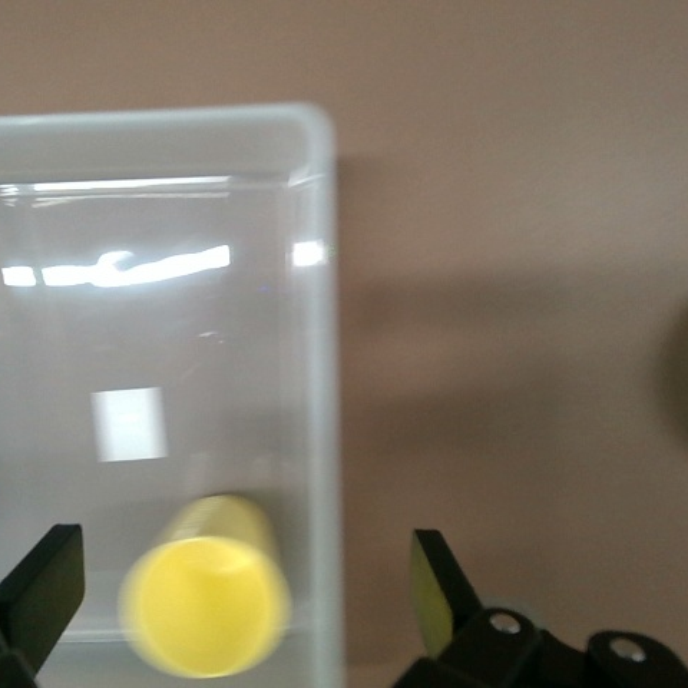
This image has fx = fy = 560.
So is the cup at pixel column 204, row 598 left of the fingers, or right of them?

left

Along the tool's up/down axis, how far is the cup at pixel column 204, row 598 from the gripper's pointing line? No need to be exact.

10 cm down

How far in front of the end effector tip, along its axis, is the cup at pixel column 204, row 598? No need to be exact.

16 cm

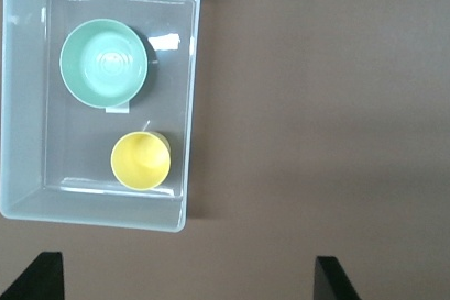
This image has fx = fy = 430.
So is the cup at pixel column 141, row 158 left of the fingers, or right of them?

left

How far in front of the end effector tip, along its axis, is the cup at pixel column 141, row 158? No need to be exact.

42 cm

